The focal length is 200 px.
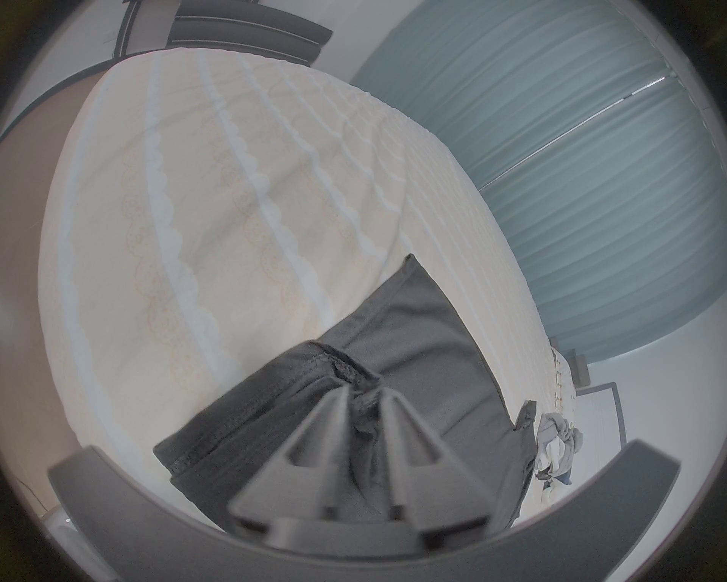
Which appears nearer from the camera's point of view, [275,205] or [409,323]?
[275,205]

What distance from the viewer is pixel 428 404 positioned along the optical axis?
13.9 cm

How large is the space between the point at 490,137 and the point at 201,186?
5.481 feet

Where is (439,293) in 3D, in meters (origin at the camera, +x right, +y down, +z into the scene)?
(0.091, 0.002, 0.224)

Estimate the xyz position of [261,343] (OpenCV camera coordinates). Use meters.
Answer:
(-0.061, 0.031, 0.109)

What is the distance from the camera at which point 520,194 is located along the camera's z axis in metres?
1.04

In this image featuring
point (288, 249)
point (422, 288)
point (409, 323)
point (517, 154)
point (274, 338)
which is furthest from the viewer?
point (517, 154)

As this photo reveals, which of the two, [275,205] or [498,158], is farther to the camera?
[498,158]

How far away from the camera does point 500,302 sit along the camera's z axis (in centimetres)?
41.3

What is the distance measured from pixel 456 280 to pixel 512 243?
1347mm

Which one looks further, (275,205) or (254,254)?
(275,205)

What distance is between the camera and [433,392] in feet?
0.48

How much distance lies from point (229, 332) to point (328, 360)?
0.06m

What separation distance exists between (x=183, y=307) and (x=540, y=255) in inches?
67.69

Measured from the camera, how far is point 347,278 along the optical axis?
0.534 feet

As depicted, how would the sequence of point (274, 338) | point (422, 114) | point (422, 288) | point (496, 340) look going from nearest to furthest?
point (274, 338) < point (422, 288) < point (496, 340) < point (422, 114)

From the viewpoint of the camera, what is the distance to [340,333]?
0.439ft

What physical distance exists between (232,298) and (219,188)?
8.7cm

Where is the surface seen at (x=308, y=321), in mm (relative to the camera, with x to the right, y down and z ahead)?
(-37, 20, 131)

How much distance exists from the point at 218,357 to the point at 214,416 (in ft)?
0.12

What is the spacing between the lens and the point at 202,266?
100mm

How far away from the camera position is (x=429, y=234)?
288mm

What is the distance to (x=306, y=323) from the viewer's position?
0.13 meters
